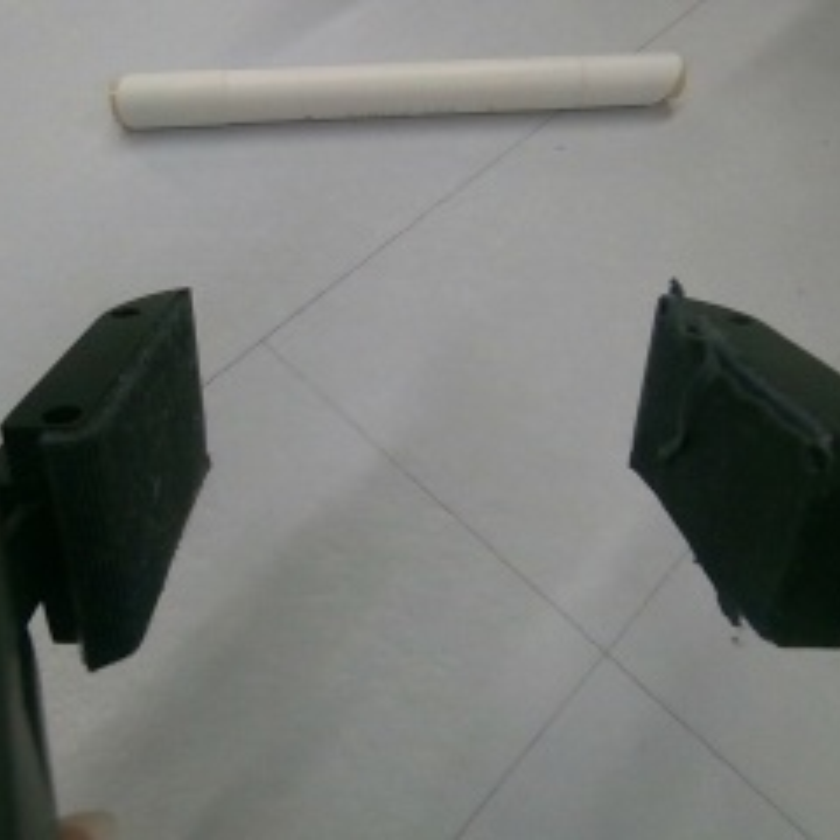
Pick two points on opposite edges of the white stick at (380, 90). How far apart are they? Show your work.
Physical size ≈ 14.3 cm
Edge pixels: (113, 103), (683, 77)
Size in pixels = √((683 − 113)² + (103 − 77)²) = 571 px
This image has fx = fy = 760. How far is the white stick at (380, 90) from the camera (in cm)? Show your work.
Depth = focal length × physical size / size in pixels = 760 × 14.3 / 571 = 19.0 cm
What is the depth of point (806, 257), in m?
0.180
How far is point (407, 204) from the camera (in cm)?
18.3
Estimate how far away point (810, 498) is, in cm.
7.4
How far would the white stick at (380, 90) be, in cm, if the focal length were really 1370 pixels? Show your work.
Depth = focal length × physical size / size in pixels = 1370 × 14.3 / 571 = 34.3 cm
